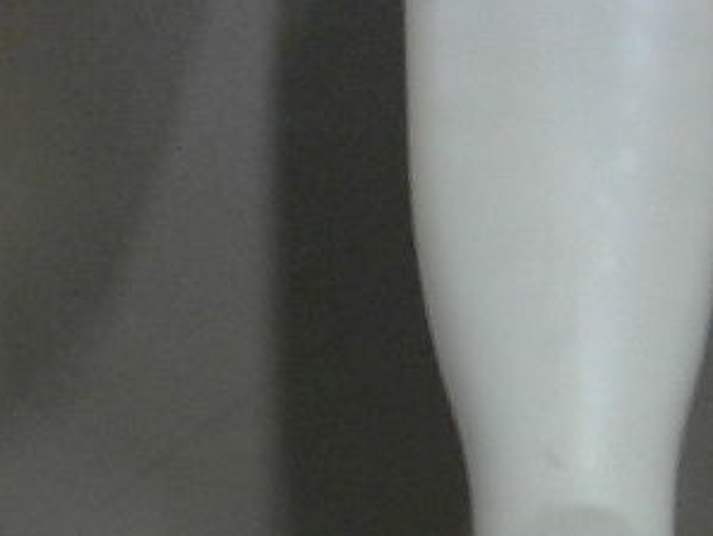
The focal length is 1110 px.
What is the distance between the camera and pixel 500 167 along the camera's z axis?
0.419 feet

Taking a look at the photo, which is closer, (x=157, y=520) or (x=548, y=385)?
(x=548, y=385)

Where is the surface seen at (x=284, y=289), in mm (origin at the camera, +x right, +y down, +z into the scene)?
(-15, 5, 233)

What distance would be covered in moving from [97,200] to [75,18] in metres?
0.037

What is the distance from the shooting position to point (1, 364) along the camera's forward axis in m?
0.240

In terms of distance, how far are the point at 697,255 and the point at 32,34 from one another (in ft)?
0.522

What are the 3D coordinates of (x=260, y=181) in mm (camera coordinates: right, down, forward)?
(-20, -18, 233)

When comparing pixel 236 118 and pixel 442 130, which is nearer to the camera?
pixel 442 130

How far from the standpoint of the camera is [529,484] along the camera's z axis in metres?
0.124

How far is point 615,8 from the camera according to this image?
0.126 meters

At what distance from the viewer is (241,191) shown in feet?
0.767

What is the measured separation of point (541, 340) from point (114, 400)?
0.443ft

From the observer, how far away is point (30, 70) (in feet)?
0.782

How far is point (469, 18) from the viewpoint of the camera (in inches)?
5.16

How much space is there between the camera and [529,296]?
0.126 metres

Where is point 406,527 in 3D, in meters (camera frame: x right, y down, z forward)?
(0.010, 0.054, 0.230)

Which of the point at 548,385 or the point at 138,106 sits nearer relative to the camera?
the point at 548,385

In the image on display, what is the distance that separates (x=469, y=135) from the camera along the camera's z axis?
13.0 centimetres

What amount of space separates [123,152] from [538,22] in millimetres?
129
